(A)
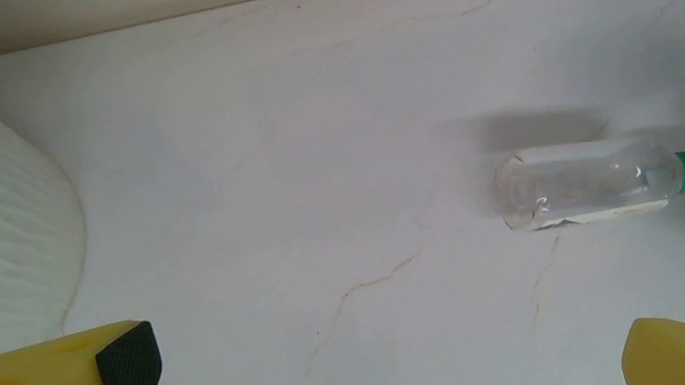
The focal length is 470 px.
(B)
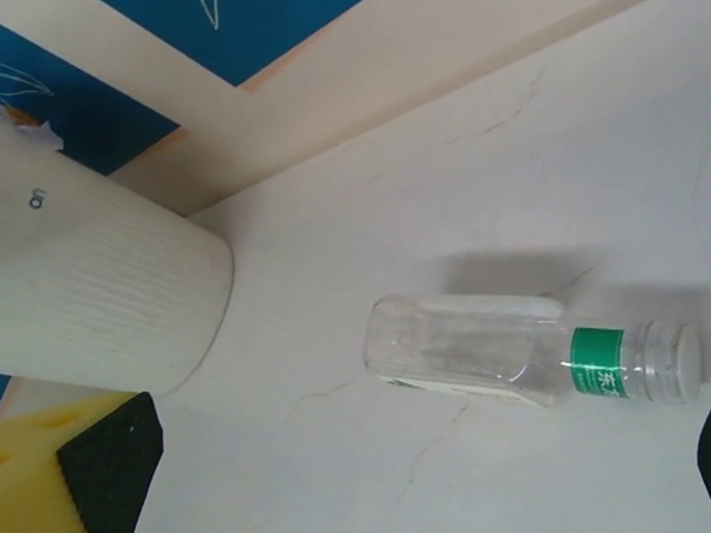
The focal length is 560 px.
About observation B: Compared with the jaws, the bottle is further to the right in the image.
